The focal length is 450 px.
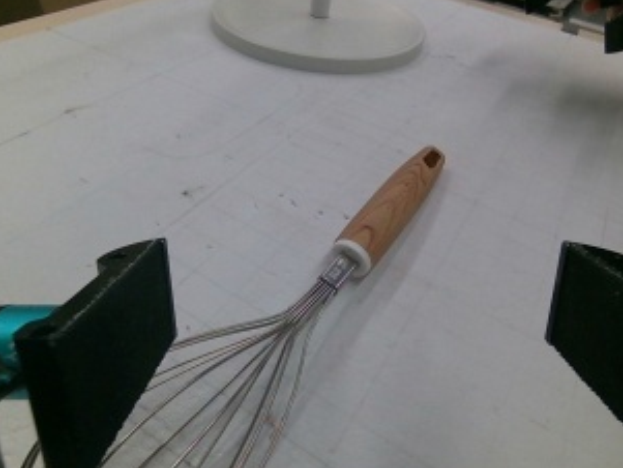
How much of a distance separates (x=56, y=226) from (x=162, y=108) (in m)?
0.124

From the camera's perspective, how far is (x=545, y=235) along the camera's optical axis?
25.4 cm

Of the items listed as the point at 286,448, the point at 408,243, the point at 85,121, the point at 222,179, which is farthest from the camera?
the point at 85,121

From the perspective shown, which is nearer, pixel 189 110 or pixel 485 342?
pixel 485 342

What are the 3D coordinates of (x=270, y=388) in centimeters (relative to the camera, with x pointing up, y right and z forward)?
(-5.9, -1.6, 17.0)

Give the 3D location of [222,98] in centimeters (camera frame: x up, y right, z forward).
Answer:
(9.9, -6.5, 32.9)

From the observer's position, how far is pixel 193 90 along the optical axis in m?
0.333

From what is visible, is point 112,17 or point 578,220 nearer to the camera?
point 578,220

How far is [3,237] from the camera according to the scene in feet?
0.697

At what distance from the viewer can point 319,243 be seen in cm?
23.0

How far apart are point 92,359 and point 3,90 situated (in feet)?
1.053

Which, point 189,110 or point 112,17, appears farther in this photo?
point 112,17

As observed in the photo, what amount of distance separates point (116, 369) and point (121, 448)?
0.310ft

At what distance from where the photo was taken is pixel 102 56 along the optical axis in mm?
359

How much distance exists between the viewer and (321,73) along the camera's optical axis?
14.86 inches

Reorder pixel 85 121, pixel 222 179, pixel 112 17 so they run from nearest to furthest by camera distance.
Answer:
pixel 222 179
pixel 85 121
pixel 112 17

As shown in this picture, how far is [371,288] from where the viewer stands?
21.2cm

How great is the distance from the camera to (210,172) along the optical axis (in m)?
0.263

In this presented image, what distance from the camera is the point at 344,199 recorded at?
0.258 m

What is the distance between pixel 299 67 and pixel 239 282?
235 millimetres

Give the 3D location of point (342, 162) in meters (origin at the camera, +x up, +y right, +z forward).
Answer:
(0.045, 0.020, 0.285)

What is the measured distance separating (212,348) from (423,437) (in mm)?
87

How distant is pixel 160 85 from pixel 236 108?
64mm
